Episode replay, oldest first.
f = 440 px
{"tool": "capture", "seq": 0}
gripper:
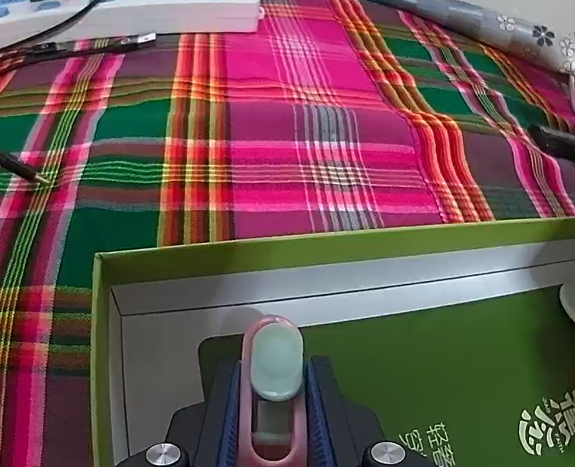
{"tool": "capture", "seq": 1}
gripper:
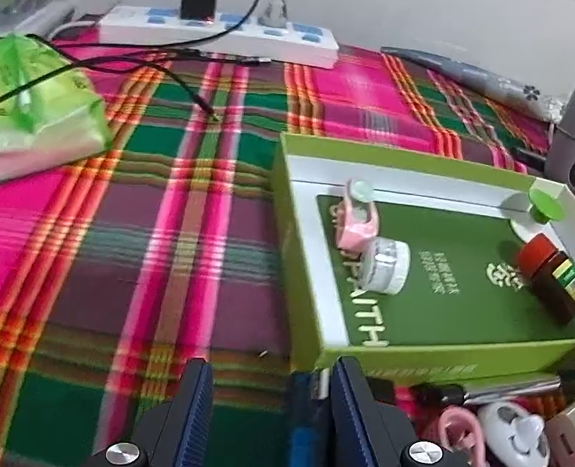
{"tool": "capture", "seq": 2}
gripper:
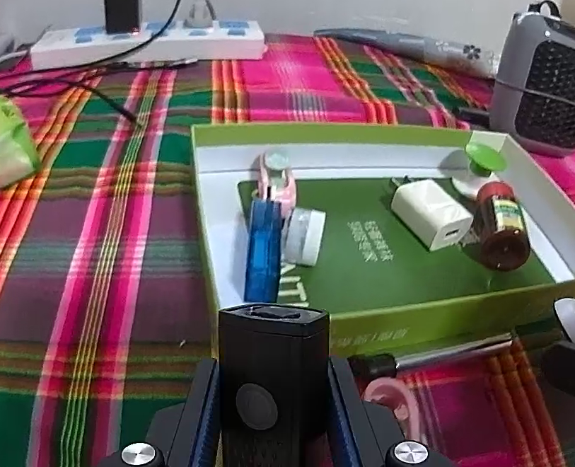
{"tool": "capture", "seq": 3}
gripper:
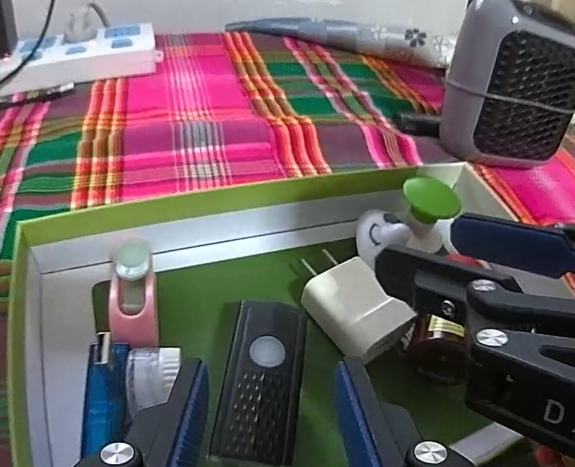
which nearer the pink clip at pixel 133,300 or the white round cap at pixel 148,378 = The white round cap.
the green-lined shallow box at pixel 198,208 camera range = 7.6 inches.
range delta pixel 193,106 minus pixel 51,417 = 7.0 inches.
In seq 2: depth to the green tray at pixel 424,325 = 7.0 inches.
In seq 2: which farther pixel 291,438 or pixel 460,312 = Pixel 460,312.
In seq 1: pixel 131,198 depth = 9.4 inches.
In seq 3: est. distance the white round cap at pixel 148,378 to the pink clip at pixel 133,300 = 1.5 inches.
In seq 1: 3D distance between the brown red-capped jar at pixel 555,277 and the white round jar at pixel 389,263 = 4.8 inches.
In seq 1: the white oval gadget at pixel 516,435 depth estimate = 6.0 inches.
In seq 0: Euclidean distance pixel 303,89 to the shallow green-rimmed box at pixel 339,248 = 5.6 inches.
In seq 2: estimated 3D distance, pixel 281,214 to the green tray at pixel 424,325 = 3.5 inches.
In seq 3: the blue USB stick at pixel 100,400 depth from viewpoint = 5.0 inches.
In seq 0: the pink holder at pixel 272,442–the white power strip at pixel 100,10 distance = 11.0 inches.
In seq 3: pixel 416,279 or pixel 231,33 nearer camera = Pixel 416,279.
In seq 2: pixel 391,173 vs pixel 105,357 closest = Pixel 105,357.
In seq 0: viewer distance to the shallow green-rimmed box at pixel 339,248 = 5.3 inches.
